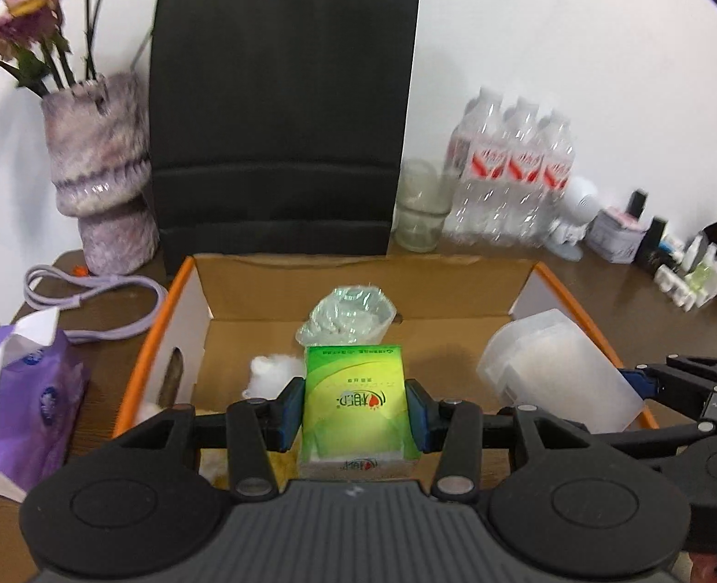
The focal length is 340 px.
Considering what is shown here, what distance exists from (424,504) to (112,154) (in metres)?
0.381

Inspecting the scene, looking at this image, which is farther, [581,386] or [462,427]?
[581,386]

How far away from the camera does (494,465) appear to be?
0.209 metres

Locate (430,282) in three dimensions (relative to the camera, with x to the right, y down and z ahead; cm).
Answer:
(6.5, -0.9, 30.4)

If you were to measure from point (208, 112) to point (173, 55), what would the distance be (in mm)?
72

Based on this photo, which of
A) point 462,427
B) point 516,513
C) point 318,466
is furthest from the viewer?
point 318,466

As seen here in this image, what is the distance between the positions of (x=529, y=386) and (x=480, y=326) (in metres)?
0.197

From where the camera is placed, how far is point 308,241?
14.15 inches

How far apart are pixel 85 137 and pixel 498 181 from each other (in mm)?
488

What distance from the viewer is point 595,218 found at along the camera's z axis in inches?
20.80

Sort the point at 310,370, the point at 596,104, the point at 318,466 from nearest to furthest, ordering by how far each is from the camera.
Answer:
the point at 318,466
the point at 310,370
the point at 596,104

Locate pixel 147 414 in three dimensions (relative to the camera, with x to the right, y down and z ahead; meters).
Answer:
(-0.114, 0.066, 0.152)

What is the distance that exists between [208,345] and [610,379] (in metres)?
0.294

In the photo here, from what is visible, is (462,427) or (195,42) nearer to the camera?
(462,427)

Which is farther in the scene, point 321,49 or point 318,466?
point 321,49

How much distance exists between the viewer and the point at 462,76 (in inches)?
14.72

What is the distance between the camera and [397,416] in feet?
0.417

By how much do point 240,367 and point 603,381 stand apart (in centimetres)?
25.4

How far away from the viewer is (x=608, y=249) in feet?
1.656

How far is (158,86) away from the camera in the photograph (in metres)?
0.235

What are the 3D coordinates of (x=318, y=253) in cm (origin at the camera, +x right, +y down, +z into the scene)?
(-4.3, -4.1, 36.9)

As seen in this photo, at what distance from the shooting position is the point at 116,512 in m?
0.040

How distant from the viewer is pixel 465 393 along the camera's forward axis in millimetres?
263
